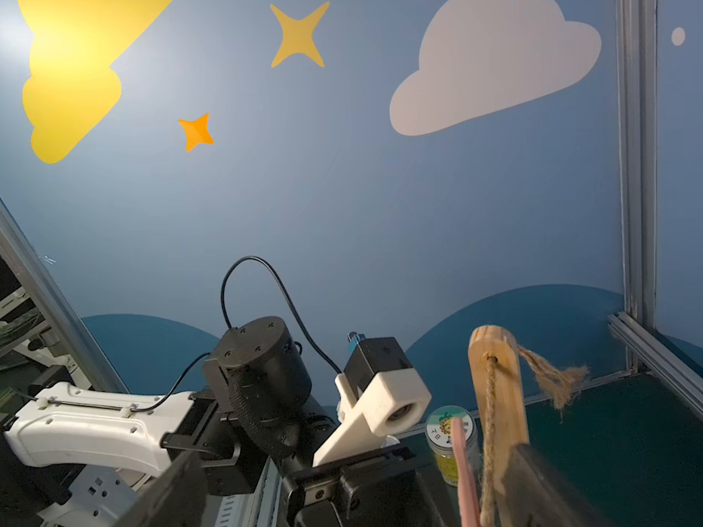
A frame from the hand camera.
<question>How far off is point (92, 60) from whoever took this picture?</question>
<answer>About 54.3cm.</answer>
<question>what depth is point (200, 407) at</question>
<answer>About 32.2cm.</answer>
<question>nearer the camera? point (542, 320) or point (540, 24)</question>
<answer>Point (540, 24).</answer>
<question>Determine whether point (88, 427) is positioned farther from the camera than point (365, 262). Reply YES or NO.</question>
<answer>NO.</answer>
